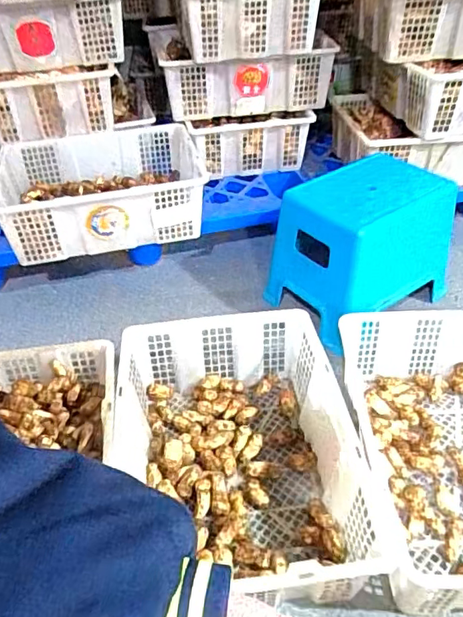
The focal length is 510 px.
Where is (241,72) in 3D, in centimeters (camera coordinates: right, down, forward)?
(2.6, -61.1, 128.9)

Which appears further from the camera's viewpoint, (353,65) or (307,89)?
(353,65)

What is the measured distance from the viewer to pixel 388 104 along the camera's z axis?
4.530 feet

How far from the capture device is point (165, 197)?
1.109 metres

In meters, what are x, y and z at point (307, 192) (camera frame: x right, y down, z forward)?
(0.161, -0.247, 1.079)

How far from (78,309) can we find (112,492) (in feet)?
3.340

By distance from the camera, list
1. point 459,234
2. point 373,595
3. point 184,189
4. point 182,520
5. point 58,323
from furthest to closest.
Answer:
point 459,234
point 58,323
point 184,189
point 373,595
point 182,520

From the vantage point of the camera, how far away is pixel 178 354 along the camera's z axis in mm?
990

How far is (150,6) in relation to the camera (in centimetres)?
161.9

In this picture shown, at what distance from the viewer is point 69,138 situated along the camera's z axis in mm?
1284

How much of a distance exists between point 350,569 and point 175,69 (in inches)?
45.30

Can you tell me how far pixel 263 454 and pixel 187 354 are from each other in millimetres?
230

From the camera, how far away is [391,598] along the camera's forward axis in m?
0.731

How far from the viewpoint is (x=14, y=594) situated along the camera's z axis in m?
0.242

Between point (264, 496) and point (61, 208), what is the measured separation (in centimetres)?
69.0

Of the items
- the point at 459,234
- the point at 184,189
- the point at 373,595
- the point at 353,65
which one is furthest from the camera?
the point at 353,65

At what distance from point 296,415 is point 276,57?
0.882m

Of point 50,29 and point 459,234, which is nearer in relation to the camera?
point 50,29

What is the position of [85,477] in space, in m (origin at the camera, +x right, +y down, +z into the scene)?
(-0.083, 0.096, 0.295)

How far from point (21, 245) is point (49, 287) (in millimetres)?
203

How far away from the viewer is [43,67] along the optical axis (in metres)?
1.197

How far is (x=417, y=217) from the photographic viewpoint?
1.040 meters
